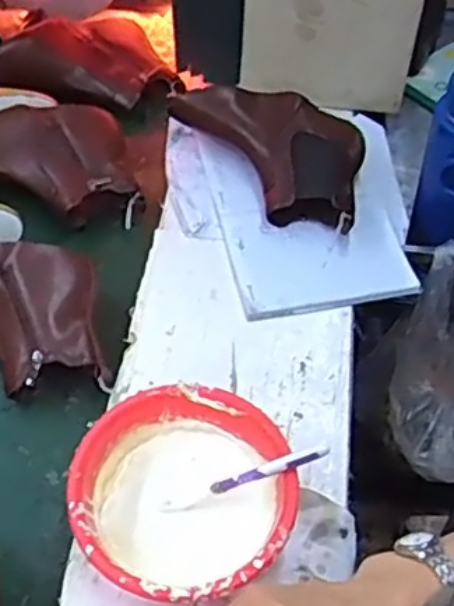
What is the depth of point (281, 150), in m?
0.920
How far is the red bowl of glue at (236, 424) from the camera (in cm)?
68.6
